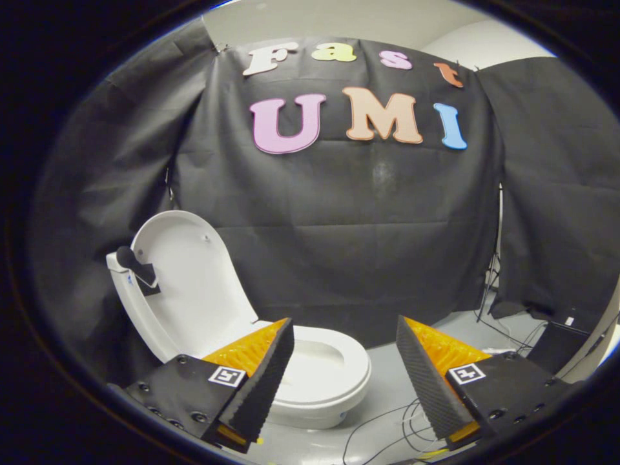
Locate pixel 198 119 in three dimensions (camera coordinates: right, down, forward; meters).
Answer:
(-0.548, -0.592, 0.739)

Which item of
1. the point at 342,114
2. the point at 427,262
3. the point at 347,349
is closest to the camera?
the point at 347,349

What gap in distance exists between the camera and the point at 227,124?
2.494ft

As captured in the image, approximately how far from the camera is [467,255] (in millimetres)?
790

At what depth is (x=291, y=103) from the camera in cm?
71.1

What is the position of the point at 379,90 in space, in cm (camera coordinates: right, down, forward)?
(25.7, -71.5, 68.3)

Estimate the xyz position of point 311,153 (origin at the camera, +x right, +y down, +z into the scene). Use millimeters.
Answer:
(-5, -340, 748)

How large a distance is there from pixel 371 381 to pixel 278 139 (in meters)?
1.127

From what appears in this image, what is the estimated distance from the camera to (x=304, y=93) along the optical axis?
2.290 feet

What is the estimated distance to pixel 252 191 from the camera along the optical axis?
0.787 meters

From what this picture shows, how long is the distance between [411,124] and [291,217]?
66.8cm

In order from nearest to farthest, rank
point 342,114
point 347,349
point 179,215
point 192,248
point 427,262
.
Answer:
1. point 347,349
2. point 179,215
3. point 192,248
4. point 342,114
5. point 427,262

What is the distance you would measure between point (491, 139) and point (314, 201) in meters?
1.035

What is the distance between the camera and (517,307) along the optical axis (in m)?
0.734

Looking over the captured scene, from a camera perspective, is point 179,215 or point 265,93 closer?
point 179,215

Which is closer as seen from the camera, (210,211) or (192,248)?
(192,248)

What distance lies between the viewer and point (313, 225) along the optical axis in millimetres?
782

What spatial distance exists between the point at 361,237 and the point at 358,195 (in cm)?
18.5

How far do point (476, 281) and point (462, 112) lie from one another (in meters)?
1.070

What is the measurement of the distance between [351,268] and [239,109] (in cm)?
92.3

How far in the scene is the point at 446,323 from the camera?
0.873 m

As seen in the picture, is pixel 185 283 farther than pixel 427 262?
No

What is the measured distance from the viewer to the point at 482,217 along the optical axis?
0.768 m
